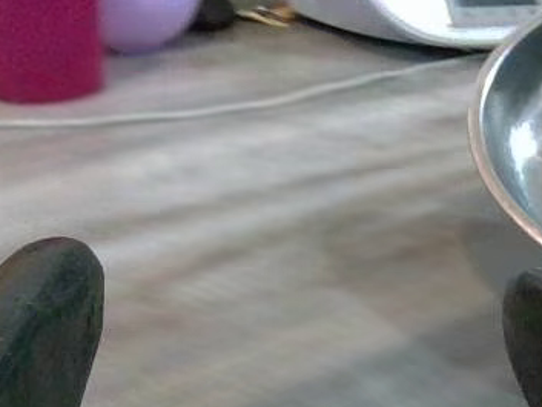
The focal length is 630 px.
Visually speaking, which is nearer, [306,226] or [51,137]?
[306,226]

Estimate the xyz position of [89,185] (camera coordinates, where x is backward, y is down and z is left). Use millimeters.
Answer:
(-313, -9, 91)

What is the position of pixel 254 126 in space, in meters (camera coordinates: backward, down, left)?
(-0.392, -0.047, 0.010)

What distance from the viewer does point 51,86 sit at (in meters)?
0.433

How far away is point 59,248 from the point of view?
0.298 ft

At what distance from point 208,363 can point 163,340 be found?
0.019m

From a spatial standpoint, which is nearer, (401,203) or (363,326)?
(363,326)

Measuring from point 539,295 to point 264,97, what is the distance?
0.367 metres

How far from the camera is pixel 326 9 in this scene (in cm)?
61.5

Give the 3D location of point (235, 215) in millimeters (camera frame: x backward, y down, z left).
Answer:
(-285, 6, 16)

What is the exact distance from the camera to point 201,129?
38.5cm

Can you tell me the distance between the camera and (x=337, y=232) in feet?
0.895

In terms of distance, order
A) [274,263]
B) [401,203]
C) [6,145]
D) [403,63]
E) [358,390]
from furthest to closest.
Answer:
1. [403,63]
2. [6,145]
3. [401,203]
4. [274,263]
5. [358,390]

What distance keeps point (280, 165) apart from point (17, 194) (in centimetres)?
13.5

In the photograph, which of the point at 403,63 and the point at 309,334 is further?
the point at 403,63

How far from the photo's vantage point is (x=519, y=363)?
98mm

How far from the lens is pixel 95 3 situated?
0.445 m

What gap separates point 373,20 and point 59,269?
0.523 m

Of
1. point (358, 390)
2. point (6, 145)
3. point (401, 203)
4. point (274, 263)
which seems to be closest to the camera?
point (358, 390)

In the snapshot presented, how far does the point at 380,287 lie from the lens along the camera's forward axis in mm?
235

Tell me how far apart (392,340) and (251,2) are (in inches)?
21.15

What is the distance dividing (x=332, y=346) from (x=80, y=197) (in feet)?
0.507

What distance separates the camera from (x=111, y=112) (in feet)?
1.351
